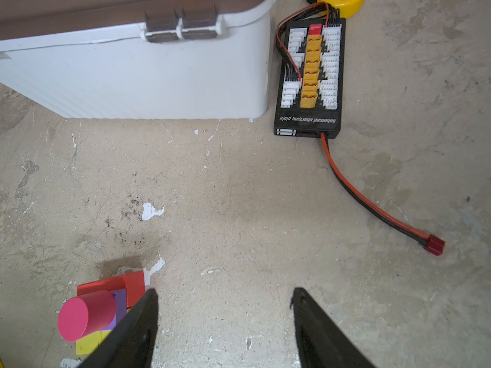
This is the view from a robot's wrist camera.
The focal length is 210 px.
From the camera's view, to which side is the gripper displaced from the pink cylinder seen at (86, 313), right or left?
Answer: right
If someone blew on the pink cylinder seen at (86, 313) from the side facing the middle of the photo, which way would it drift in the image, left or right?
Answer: left
